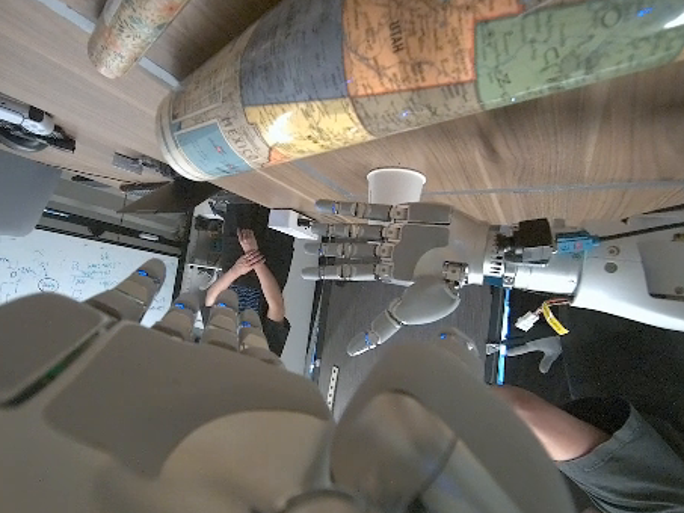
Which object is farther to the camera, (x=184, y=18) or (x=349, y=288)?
(x=349, y=288)

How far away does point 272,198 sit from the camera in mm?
730

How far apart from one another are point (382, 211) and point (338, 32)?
0.792 feet

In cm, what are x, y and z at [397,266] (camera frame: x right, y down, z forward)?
(5.7, 1.0, 37.7)

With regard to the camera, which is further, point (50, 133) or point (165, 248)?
point (165, 248)

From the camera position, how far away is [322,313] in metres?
2.082

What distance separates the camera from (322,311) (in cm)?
208.2

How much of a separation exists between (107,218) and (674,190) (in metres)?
2.076

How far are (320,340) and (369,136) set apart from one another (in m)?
1.956

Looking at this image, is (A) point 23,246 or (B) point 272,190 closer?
(B) point 272,190

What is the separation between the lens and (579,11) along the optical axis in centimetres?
12.3

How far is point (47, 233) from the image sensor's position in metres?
1.425

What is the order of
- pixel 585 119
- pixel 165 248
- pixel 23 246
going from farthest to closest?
pixel 165 248 → pixel 23 246 → pixel 585 119

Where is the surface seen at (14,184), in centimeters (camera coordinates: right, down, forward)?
(-125.1, -25.6, 109.1)

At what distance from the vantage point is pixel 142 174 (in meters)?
0.889

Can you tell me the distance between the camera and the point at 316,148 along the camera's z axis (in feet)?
0.750

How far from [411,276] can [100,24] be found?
13.43 inches

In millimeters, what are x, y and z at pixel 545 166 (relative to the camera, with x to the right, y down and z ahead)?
(236, -99, 449)

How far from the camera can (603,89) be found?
0.303m

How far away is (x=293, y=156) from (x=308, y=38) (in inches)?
3.36

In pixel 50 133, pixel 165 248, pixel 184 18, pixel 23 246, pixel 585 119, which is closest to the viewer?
pixel 184 18

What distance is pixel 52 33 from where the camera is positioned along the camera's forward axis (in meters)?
0.271

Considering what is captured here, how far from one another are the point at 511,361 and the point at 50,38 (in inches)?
71.68
